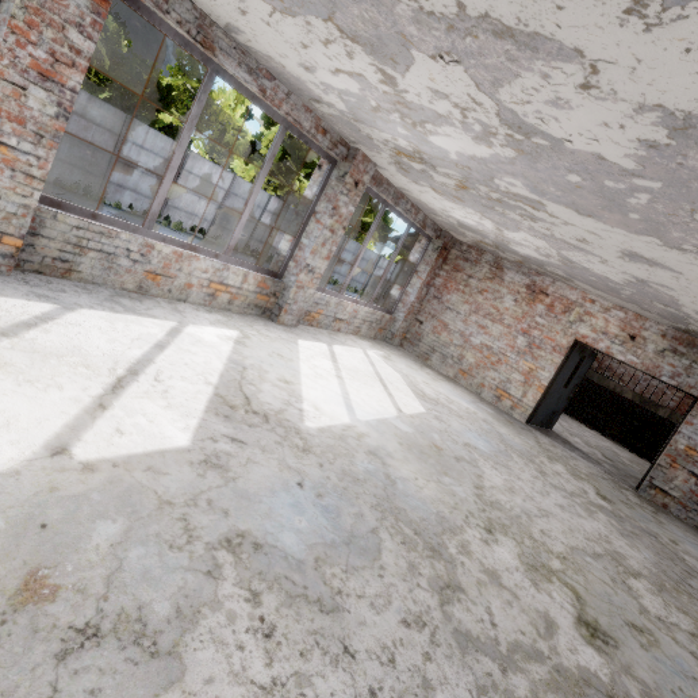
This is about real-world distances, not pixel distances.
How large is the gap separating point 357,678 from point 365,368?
18.5ft

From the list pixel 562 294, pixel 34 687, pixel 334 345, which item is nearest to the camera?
pixel 34 687

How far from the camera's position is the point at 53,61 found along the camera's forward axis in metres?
3.47

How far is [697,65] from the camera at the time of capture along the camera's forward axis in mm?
2013

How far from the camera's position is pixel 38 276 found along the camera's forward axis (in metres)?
4.39

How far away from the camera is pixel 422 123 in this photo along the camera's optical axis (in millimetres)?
4427

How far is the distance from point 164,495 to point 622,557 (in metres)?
5.13

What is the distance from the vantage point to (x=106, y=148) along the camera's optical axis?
1725cm

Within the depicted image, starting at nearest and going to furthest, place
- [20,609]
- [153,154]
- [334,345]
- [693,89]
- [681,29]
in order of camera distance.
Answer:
[20,609], [681,29], [693,89], [334,345], [153,154]

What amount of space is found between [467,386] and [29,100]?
31.8ft

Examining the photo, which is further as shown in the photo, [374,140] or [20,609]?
[374,140]

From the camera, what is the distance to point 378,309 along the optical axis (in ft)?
34.6

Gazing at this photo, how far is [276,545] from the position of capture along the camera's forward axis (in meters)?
2.55

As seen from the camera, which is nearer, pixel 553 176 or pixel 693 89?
pixel 693 89

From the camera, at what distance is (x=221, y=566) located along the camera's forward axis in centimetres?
223

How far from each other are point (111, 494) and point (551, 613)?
10.3 ft

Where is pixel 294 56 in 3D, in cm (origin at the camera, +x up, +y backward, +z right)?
(305, -429, -57)

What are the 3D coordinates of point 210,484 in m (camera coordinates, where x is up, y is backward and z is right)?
(-0.84, -2.75, -0.87)

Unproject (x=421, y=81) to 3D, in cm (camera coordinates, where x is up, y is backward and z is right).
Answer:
(226, -351, 61)

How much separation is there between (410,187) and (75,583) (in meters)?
7.48

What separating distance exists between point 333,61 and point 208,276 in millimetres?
3300

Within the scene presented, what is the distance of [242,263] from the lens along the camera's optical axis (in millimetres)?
6582
